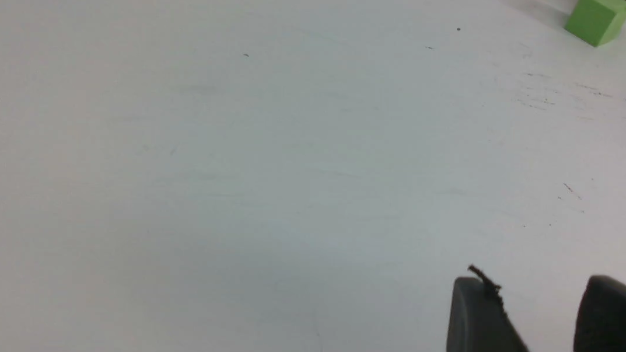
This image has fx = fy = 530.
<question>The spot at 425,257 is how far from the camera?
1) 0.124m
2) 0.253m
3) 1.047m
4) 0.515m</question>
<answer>2)</answer>
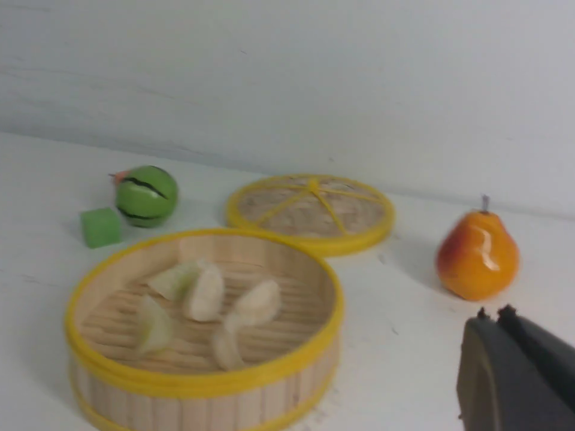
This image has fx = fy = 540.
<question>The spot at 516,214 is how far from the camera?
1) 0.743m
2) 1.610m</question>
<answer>1)</answer>
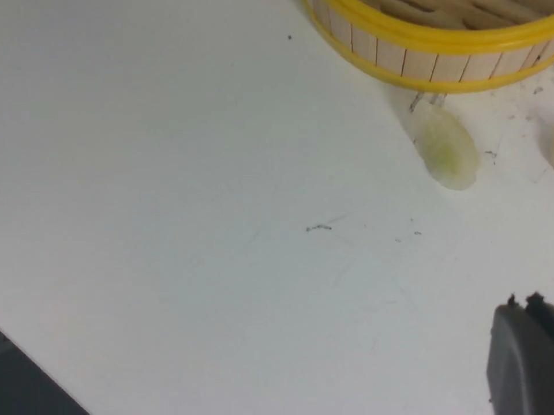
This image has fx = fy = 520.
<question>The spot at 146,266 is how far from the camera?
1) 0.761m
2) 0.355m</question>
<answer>2)</answer>
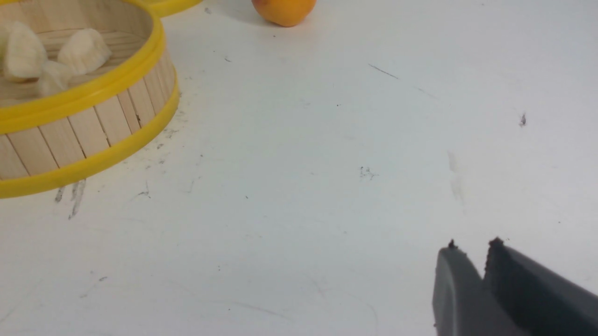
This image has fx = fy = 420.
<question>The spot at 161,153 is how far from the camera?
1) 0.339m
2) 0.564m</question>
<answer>1)</answer>
